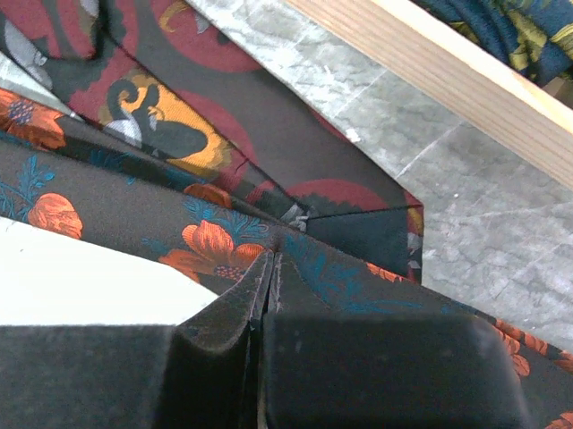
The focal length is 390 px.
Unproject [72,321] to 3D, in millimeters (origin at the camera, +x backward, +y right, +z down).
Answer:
(-188, -104, 52)

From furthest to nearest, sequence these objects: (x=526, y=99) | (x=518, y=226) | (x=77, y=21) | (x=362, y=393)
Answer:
1. (x=518, y=226)
2. (x=77, y=21)
3. (x=526, y=99)
4. (x=362, y=393)

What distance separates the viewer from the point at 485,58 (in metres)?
0.12

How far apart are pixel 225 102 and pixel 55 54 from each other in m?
0.07

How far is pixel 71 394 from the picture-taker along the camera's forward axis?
30 mm

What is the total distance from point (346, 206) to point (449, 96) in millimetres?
62

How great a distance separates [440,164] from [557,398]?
12.1 centimetres

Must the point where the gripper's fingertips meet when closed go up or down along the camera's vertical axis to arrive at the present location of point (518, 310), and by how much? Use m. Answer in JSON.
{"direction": "down", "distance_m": 0.029}

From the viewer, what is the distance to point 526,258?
18.2 centimetres

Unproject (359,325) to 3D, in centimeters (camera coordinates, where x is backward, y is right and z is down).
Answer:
(-3.3, 0.6, 0.9)

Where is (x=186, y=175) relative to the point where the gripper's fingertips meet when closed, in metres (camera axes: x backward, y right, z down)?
(-0.020, -0.039, -0.035)

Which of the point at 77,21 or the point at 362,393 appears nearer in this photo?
the point at 362,393

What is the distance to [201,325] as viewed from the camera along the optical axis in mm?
79

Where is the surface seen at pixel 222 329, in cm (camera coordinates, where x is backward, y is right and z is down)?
(-7.6, -1.2, 2.2)

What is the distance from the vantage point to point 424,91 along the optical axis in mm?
169

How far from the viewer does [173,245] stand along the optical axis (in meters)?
0.17

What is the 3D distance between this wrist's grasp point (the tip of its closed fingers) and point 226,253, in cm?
2.8

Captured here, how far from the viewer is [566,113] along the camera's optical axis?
12.5cm

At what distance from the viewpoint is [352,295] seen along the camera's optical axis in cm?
16.0

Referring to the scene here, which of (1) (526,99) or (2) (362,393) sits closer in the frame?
(2) (362,393)

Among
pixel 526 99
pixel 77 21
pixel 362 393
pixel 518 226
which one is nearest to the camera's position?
pixel 362 393

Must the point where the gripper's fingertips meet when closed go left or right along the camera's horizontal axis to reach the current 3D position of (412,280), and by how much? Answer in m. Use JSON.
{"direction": "right", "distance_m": 0.062}

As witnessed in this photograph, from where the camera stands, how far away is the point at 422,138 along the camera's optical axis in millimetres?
175

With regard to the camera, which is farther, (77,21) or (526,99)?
(77,21)

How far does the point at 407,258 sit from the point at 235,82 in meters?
0.11

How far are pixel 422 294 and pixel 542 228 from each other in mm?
70

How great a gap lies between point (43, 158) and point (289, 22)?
0.404 ft
